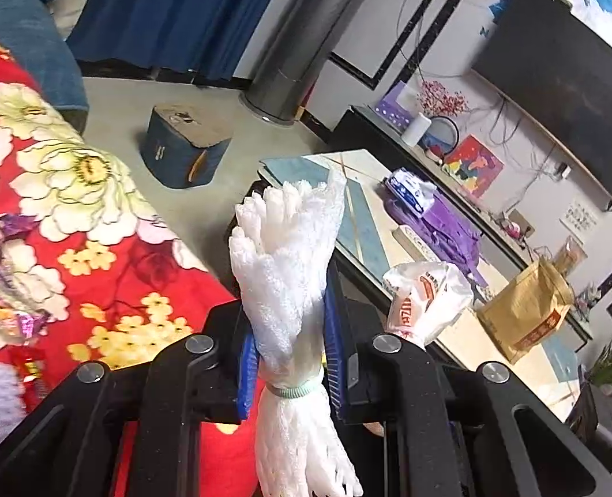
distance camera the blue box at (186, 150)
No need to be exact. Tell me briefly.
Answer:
1.2 m or so.
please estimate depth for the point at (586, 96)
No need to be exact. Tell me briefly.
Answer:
It's 1.4 m away.
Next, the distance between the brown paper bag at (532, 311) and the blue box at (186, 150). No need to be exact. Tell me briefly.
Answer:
About 1.2 m, straight-line.
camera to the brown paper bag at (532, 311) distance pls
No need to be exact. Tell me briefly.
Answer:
The brown paper bag at (532, 311) sits about 0.8 m away.
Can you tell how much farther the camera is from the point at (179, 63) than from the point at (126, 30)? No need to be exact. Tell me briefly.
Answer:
It's 0.4 m farther away.
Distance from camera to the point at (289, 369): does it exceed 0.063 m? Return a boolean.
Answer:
True
